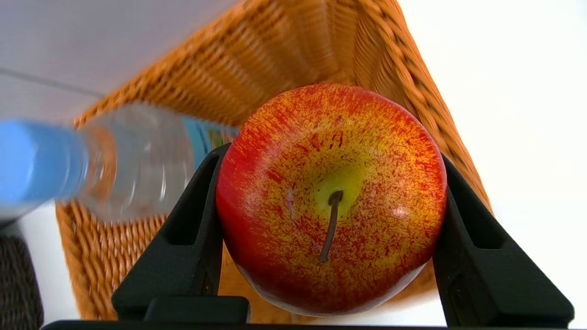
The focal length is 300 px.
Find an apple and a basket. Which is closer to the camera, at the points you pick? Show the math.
Apple: pixel (330, 196), depth ~ 8.6 cm
Basket: pixel (284, 59), depth ~ 23.2 cm
Depths: 8.6 < 23.2
Answer: apple
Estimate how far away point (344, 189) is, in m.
0.086
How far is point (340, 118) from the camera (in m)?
0.086
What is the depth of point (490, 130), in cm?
22.9
